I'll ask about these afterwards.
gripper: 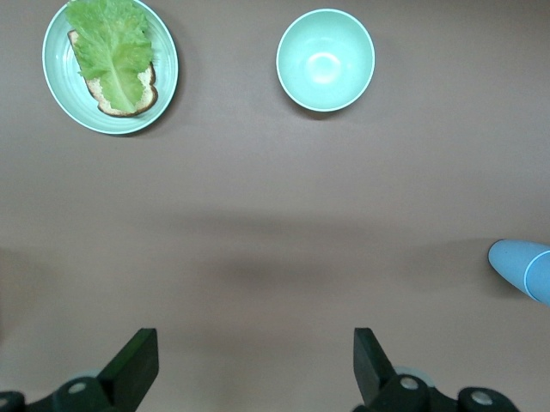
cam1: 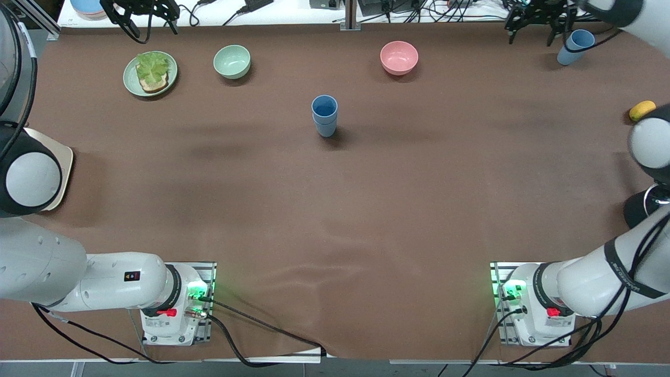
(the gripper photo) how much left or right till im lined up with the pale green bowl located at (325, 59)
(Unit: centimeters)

right 8.0

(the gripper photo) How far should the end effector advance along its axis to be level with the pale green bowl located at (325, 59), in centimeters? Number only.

35.2

